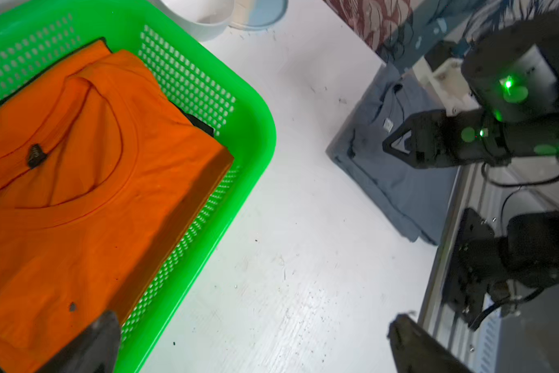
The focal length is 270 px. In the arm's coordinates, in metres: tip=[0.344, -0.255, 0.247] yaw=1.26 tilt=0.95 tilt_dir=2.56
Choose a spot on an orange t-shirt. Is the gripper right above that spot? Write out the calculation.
Orange t-shirt: pixel (19, 248)
Going straight down, the gripper lands at: (183, 311)
Error right in the picture ~ -0.147 m
Error up in the picture ~ 0.046 m
Picture right, in the arm's axes = (cos(yaw), sin(yaw)) = (cos(1.26), sin(1.26)) = (0.306, 0.952)
Picture up, in the arm's axes = (-sin(yaw), cos(yaw)) = (-0.952, 0.306)
Move = error right * picture right + error up * picture up = -0.147 * (0.306, 0.952) + 0.046 * (-0.952, 0.306) = (-0.089, -0.126) m
Target = tip + move = (0.344, -0.255) + (-0.089, -0.126) = (0.255, -0.381) m
Distance to move = sqrt((-0.089)**2 + (-0.126)**2) = 0.154 m
Lined up (within 0.02 m)? 0.154 >= 0.02, so no
